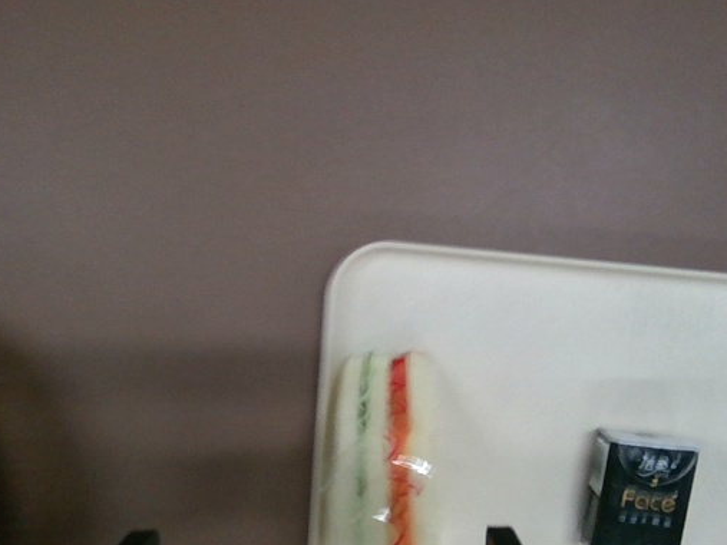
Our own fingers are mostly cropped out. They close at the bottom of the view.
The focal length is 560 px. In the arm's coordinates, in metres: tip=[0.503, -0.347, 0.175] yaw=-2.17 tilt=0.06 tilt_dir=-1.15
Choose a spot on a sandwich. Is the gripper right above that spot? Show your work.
Sandwich: pixel (382, 499)
Where the gripper would land: (366, 412)
Offset right in the image ≈ 0.008 m
Offset up in the image ≈ -0.035 m
Image right, in the arm's axes = (cos(yaw), sin(yaw)) = (cos(-2.17), sin(-2.17)) = (-0.564, -0.826)
Image up, in the arm's axes = (-sin(yaw), cos(yaw)) = (0.826, -0.564)
Move = offset right · image right + offset up · image up = 0.008 · (-0.564, -0.826) + (-0.035) · (0.826, -0.564) = (-0.033, 0.013) m
New position = tip + move = (0.503, -0.347) + (-0.033, 0.013) = (0.470, -0.334) m
Distance to move = √((-0.033)² + 0.013²) = 0.035 m
Lined up (within 0.02 m)? 0.035 ≥ 0.02, so no
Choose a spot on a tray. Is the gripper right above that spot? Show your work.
Tray: pixel (538, 329)
Where the gripper would land: (366, 412)
Offset right in the image ≈ 0.102 m
Offset up in the image ≈ 0.043 m
Image right, in the arm's axes = (cos(yaw), sin(yaw)) = (cos(-2.17), sin(-2.17)) = (-0.564, -0.826)
Image up, in the arm's axes = (-sin(yaw), cos(yaw)) = (0.826, -0.564)
Move = offset right · image right + offset up · image up = 0.102 · (-0.564, -0.826) + 0.043 · (0.826, -0.564) = (-0.022, -0.109) m
New position = tip + move = (0.503, -0.347) + (-0.022, -0.109) = (0.481, -0.456) m
Distance to move = √((-0.022)² + (-0.109)²) = 0.111 m
Lined up (within 0.02 m)? 0.111 ≥ 0.02, so no
